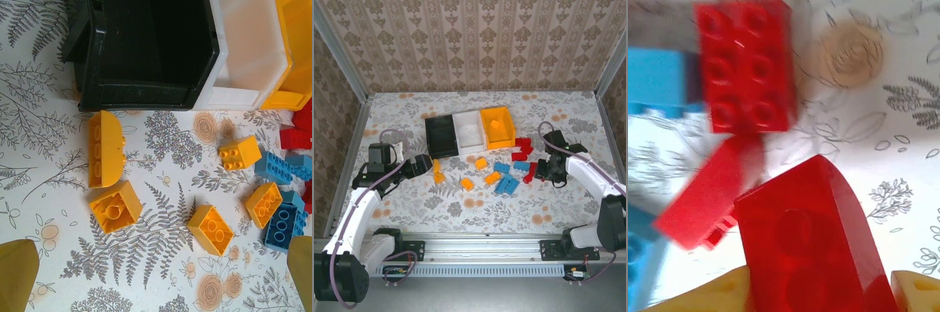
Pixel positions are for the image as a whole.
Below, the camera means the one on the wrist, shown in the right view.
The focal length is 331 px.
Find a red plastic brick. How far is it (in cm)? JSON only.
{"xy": [813, 271], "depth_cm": 7.9}
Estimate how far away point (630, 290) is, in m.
0.15
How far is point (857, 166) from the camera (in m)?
0.15
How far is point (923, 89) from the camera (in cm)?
13.4
